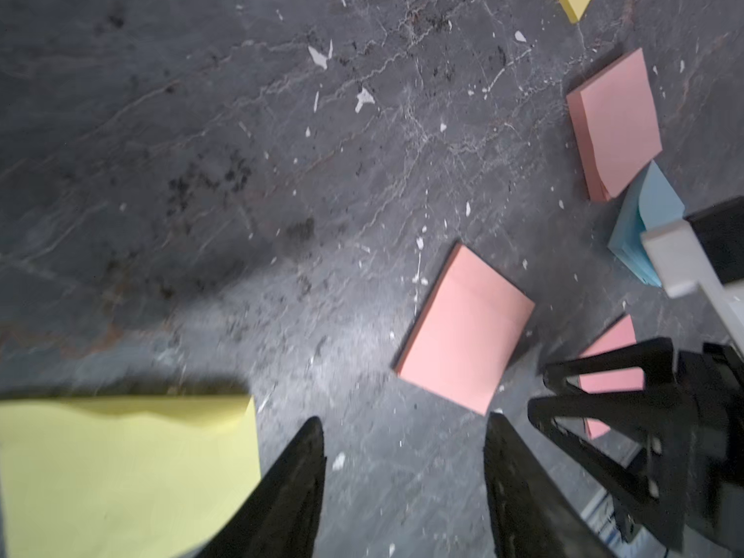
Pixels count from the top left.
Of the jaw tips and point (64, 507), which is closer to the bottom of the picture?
Point (64, 507) is closer to the bottom edge than the jaw tips.

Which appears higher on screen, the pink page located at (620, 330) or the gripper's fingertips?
In the 2D image, the pink page located at (620, 330) appears higher than the gripper's fingertips.

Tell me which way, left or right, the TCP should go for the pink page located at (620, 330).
Right, that's it.

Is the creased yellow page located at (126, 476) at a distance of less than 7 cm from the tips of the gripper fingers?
no

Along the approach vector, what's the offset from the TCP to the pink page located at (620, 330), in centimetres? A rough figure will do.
16 cm more.

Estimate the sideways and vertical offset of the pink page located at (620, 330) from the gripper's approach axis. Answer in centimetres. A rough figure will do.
Move the gripper 19 cm to the right and 10 cm down.

